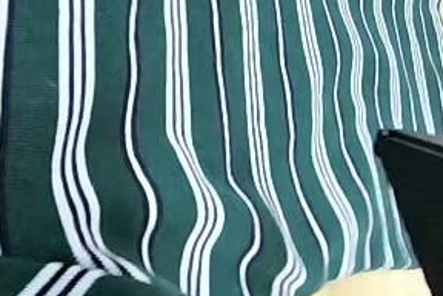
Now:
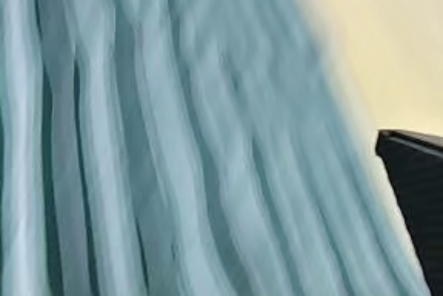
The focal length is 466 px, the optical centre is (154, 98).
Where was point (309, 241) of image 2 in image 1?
hidden
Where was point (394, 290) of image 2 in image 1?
out of view
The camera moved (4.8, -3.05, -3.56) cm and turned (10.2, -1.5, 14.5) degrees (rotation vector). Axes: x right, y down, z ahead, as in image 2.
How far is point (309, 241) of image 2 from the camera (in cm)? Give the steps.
In image 1: hidden, so can't triangulate
Estimated depth ≈ 23.2 cm
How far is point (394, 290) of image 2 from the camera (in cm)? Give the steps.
In image 1: out of view, so can't triangulate
Estimated depth ≈ 24.4 cm
